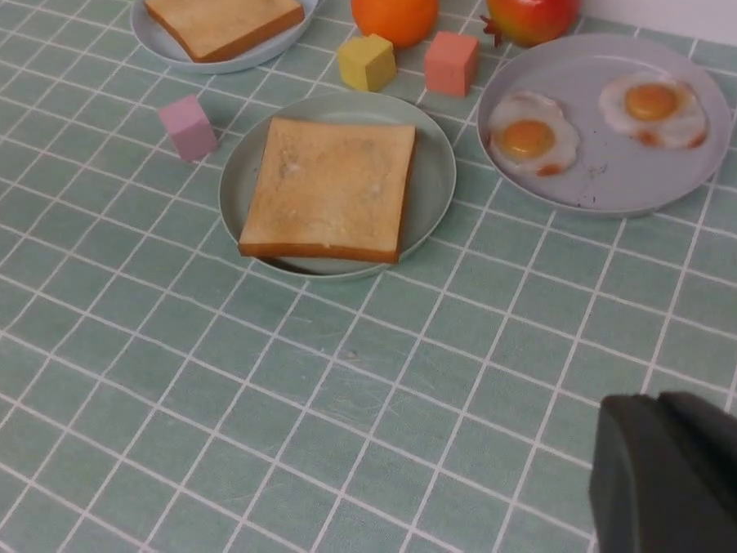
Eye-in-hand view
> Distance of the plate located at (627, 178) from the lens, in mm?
560 mm
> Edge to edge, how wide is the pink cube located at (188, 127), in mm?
33 mm
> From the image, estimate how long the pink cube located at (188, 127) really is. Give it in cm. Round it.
5 cm
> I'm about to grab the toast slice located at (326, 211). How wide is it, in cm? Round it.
12 cm
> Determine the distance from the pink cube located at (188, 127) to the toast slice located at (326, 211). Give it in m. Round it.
0.15 m
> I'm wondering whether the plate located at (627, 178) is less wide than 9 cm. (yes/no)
no
